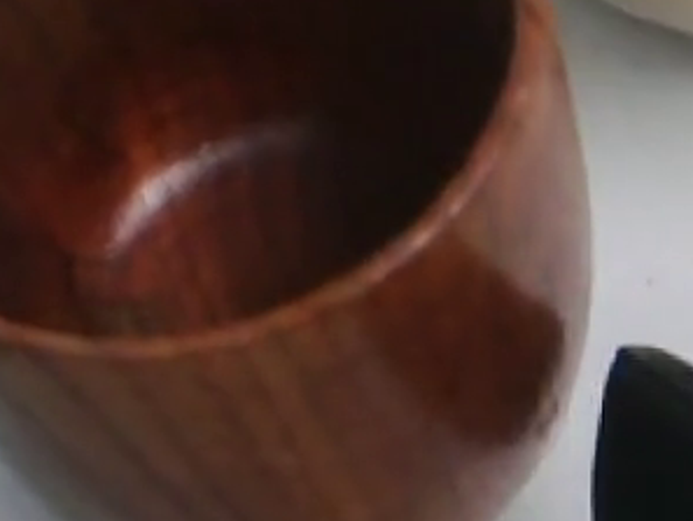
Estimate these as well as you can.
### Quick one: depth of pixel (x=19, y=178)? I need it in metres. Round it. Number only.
0.14

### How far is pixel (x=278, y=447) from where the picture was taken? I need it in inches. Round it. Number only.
4

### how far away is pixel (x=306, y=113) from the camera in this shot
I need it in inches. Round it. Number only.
6

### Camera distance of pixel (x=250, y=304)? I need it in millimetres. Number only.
147

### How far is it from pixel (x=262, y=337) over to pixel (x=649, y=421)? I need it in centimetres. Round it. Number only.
4

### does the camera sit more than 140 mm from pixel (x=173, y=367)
no

